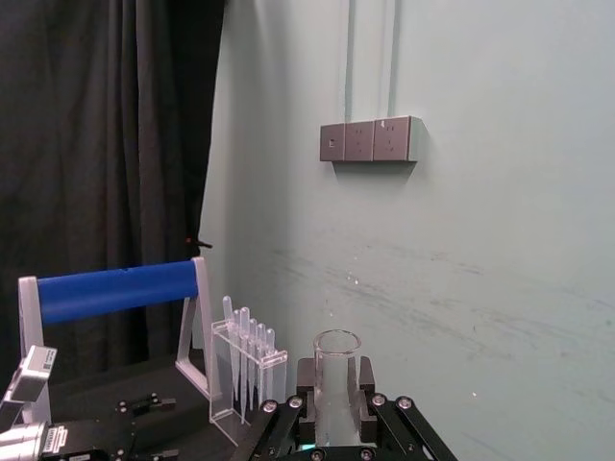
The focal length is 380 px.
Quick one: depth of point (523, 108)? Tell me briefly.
By my estimate, point (523, 108) is 0.623 meters from the camera.
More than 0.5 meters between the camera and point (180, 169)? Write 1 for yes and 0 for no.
1
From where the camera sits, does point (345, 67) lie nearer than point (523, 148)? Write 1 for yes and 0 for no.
0
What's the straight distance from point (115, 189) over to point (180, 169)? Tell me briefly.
The Euclidean distance from point (115, 189) to point (180, 169) measures 0.214 meters.
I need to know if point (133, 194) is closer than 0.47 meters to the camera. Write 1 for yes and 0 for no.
0
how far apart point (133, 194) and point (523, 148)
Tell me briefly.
As the crow flies, point (133, 194) to point (523, 148) is 0.952 meters.
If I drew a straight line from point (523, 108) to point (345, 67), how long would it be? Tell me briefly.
From point (523, 108) to point (345, 67) it is 0.442 meters.
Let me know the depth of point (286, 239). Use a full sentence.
From the viewpoint of this photo, point (286, 239) is 1.159 meters away.
